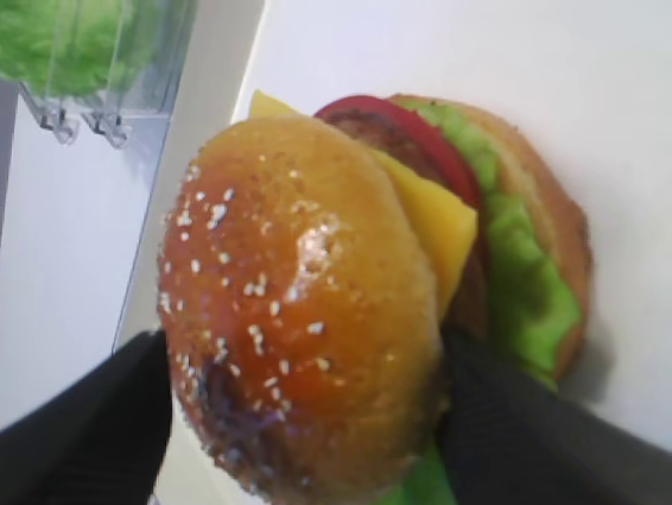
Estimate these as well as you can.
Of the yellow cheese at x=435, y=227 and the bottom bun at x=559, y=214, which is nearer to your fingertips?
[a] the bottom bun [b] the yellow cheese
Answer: b
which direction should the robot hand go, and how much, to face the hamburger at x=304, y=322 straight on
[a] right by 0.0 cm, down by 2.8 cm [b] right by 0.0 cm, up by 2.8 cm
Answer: b
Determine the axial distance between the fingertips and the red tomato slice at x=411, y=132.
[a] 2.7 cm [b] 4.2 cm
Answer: a
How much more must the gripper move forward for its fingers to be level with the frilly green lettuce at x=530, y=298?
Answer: 1.3 cm
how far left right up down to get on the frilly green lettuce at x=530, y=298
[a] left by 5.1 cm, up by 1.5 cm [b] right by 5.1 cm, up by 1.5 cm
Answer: b
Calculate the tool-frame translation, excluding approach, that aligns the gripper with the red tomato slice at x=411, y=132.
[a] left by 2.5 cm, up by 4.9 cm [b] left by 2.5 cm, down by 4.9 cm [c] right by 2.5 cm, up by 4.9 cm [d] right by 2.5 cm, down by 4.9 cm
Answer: c
